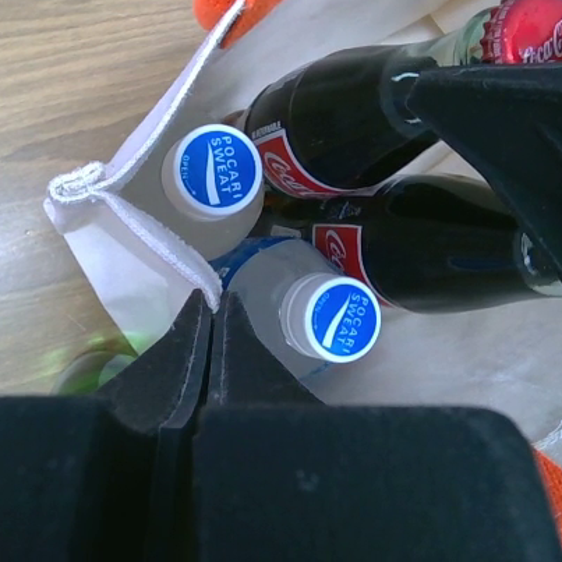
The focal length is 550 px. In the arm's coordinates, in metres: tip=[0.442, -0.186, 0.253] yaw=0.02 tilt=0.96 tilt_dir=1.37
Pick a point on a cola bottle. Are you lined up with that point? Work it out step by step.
Cola bottle: pixel (434, 241)
Going straight down, the gripper lands at: (131, 277)
Error right in the image ≈ 0.085 m
Error up in the image ≈ 0.018 m
Image right, in the arm's axes = (cos(yaw), sin(yaw)) = (cos(0.02), sin(0.02)) = (1.000, 0.020)
Image up, in the arm's axes = (-sin(yaw), cos(yaw)) = (-0.020, 1.000)
Move = error right × image right + error up × image up = 0.085 × (1.000, 0.020) + 0.018 × (-0.020, 1.000) = (0.085, 0.020) m
New position = tip + move = (0.442, -0.186) + (0.085, 0.020) = (0.527, -0.166) m
Length of the move = √(0.085² + 0.020²) = 0.087 m
Lined up (within 0.02 m)? 0.087 ≥ 0.02, so no
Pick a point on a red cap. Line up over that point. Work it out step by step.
Red cap: pixel (536, 25)
Going straight down, the gripper lands at: (131, 277)
Error right in the image ≈ 0.063 m
Error up in the image ≈ 0.066 m
Image right, in the arm's axes = (cos(yaw), sin(yaw)) = (cos(0.02), sin(0.02)) = (1.000, 0.020)
Image up, in the arm's axes = (-sin(yaw), cos(yaw)) = (-0.020, 1.000)
Move = error right × image right + error up × image up = 0.063 × (1.000, 0.020) + 0.066 × (-0.020, 1.000) = (0.062, 0.067) m
New position = tip + move = (0.442, -0.186) + (0.062, 0.067) = (0.504, -0.119) m
Length of the move = √(0.062² + 0.067²) = 0.091 m
Lined up to begin with (within 0.02 m)? 0.091 ≥ 0.02, so no
